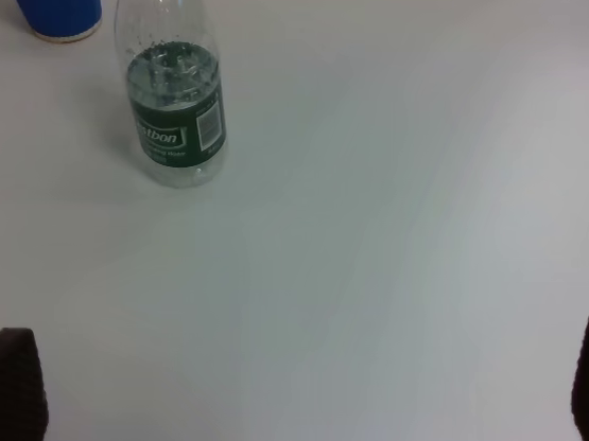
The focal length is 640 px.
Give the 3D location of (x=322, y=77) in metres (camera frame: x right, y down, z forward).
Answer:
(0.023, -0.116, 0.523)

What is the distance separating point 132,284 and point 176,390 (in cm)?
7.8

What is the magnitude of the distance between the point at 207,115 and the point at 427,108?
190mm

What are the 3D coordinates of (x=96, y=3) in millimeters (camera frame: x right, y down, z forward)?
(-164, -179, 533)

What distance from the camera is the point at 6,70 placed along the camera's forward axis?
51.9 centimetres

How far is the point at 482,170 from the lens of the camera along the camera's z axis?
1.528 ft

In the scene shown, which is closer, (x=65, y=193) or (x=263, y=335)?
(x=263, y=335)

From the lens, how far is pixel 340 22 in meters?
0.567

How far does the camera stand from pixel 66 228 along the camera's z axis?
0.426 m

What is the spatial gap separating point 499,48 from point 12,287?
0.424 metres

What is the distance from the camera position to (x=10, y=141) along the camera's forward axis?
472 mm

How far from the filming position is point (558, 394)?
0.365 meters

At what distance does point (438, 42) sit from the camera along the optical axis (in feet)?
1.814

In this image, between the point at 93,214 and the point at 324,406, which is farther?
the point at 93,214

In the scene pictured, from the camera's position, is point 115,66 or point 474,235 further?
point 115,66

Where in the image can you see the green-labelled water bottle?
(175,104)

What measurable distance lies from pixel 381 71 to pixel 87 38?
9.79 inches

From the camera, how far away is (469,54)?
54.4 centimetres
